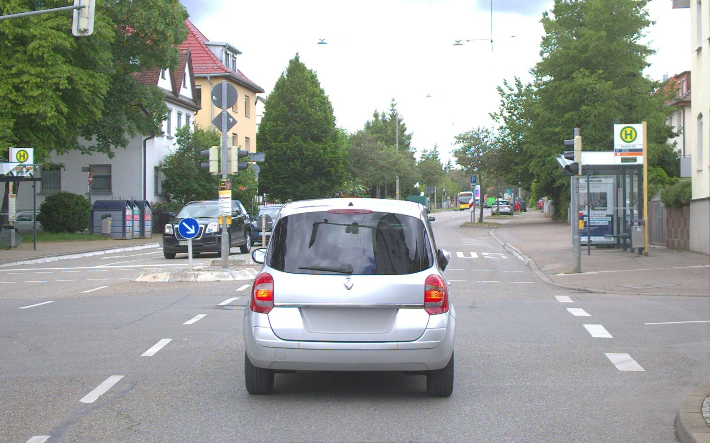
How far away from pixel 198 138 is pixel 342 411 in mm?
54980

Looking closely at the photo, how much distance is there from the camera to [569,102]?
2709 inches

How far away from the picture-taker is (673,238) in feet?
130

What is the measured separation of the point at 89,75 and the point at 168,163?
16995 millimetres

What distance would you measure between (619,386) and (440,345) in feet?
8.69

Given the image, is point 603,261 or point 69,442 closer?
point 69,442

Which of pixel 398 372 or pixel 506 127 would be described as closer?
pixel 398 372

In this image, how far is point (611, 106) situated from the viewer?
66.1 m

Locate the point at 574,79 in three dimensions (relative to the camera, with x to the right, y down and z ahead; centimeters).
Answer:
(1221, -753, 6957)

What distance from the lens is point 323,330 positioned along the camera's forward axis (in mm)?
9282

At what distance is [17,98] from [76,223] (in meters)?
11.4

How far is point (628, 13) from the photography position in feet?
220

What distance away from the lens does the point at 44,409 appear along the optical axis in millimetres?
9560

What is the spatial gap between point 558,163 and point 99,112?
1124 inches

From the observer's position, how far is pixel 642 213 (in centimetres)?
3447

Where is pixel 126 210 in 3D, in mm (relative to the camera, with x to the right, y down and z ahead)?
(-9448, -262, 52961)

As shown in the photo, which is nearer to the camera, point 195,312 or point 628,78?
point 195,312

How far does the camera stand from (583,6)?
72.8m

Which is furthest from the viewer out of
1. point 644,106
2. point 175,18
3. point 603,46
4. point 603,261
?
point 644,106

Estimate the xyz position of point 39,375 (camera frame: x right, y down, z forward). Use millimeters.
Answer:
(-2840, 1428, 11478)

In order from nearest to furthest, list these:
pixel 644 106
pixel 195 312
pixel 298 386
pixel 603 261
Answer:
pixel 298 386, pixel 195 312, pixel 603 261, pixel 644 106

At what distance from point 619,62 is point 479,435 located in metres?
61.0

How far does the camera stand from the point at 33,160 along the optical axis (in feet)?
138
